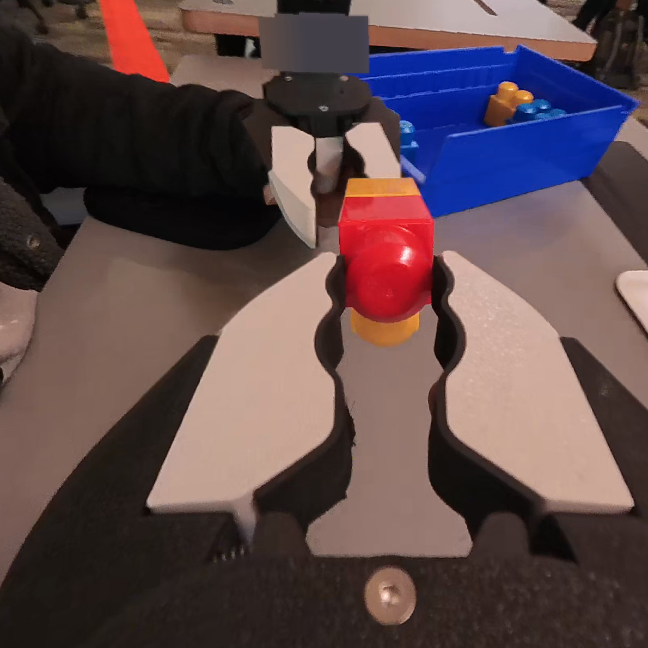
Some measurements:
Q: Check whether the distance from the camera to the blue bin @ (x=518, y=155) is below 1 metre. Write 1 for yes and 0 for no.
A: 1
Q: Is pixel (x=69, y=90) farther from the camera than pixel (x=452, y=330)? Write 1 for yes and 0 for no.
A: 1
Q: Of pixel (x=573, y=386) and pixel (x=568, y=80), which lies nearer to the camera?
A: pixel (x=573, y=386)
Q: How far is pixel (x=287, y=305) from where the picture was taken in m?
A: roughly 0.105 metres
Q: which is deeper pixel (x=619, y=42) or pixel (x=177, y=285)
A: pixel (x=619, y=42)
